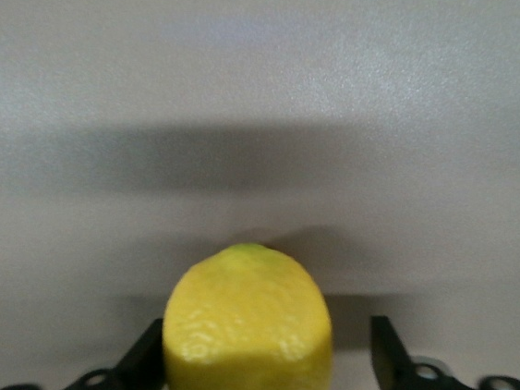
Q1. what's the side-to-side gap from the fingers to the lemon seen at (248, 327)
Use meters. Leave out the unit. Use signs: + is left.
A1. +0.005

Q2. Guess how far the lemon seen at (248, 327) is from the lens. Use meters. Leave out the unit.
A2. 0.115

